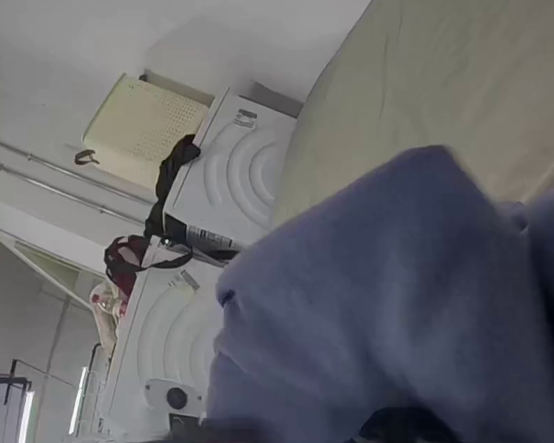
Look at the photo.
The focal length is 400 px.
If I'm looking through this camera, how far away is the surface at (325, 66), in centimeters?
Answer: 136.5 cm
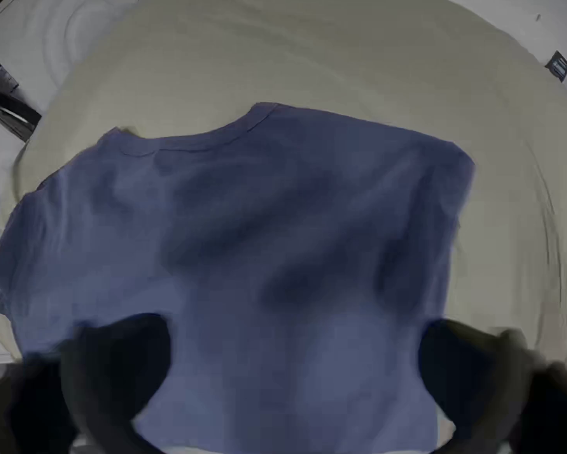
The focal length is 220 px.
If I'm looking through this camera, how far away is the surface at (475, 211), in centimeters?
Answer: 13.8 cm
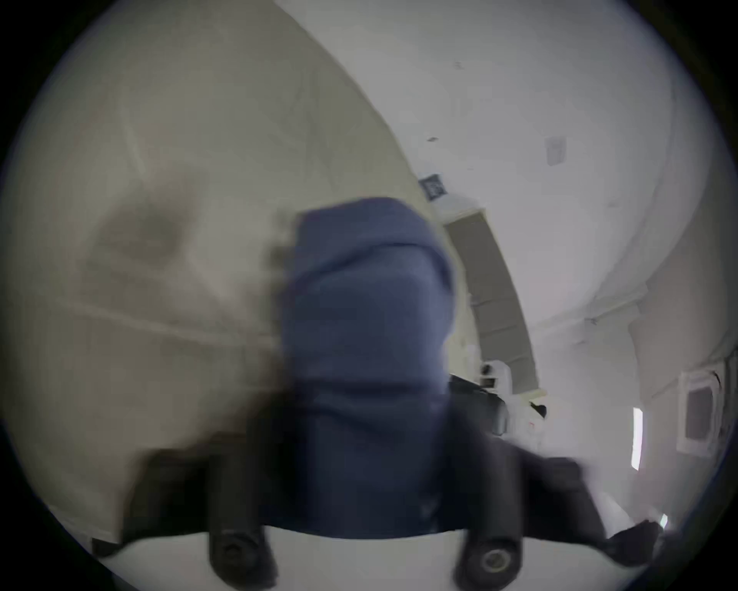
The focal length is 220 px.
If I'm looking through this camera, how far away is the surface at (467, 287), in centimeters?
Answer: 112.6 cm
